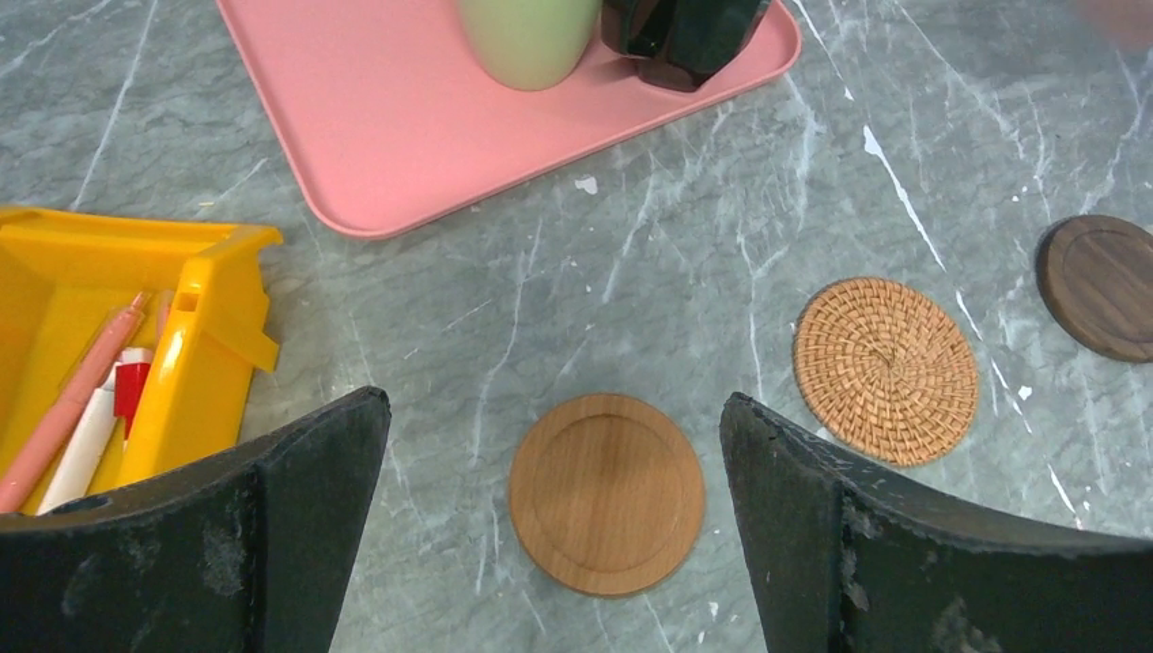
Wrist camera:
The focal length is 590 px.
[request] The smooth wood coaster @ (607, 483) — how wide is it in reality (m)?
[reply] Roughly 0.089 metres
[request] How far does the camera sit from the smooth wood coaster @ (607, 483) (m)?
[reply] Roughly 0.270 metres
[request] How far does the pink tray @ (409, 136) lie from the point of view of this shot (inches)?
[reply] Roughly 12.7 inches
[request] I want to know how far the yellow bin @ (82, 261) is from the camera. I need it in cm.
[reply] Roughly 25.6 centimetres
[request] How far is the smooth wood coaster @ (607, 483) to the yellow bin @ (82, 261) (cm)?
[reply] Roughly 25.4 centimetres
